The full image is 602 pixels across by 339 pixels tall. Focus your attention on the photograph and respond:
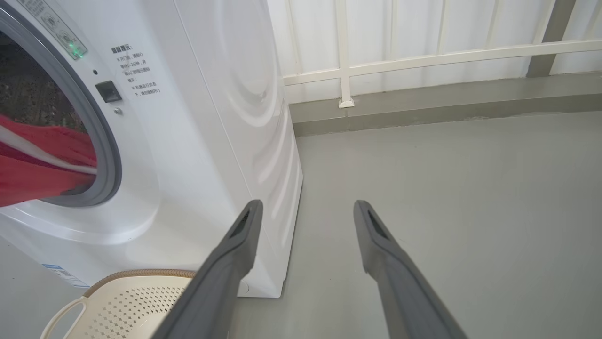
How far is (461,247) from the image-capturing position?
1.784ft

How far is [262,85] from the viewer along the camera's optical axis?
467mm

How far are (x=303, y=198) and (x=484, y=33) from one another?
104.4 centimetres

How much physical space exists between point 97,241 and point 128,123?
0.30 m

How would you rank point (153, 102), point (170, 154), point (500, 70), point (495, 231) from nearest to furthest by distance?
point (153, 102), point (170, 154), point (495, 231), point (500, 70)

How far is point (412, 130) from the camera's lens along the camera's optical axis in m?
1.00

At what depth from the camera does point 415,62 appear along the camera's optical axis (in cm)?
102.3

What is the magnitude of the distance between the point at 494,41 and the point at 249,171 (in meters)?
1.20

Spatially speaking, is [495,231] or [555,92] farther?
[555,92]

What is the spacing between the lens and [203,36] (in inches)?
10.51

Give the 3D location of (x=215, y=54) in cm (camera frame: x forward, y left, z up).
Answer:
(29.0, 10.8, 17.1)

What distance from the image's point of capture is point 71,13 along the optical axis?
7.48 inches

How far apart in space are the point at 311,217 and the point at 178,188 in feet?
1.49

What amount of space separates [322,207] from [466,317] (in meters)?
0.43

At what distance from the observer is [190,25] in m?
0.24

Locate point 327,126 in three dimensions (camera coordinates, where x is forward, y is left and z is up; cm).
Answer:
(109.9, -13.1, 29.7)

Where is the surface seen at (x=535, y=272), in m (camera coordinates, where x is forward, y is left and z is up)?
(0.464, -0.500, -0.177)

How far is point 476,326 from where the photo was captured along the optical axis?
0.42m

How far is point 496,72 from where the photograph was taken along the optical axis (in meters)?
1.11

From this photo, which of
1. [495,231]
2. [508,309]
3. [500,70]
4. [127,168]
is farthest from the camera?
[500,70]

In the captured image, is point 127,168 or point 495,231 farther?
point 495,231

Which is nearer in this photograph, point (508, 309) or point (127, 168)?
point (127, 168)

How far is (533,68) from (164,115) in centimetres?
161.8
